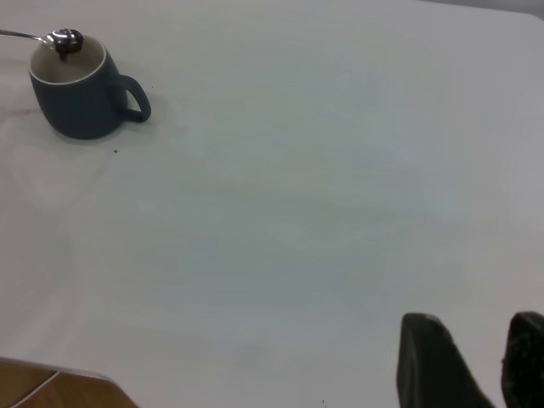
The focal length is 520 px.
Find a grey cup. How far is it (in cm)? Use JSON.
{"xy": [76, 93], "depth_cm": 51.3}
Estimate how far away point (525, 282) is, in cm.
49.2
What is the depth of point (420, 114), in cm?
60.0
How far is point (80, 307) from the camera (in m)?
0.482
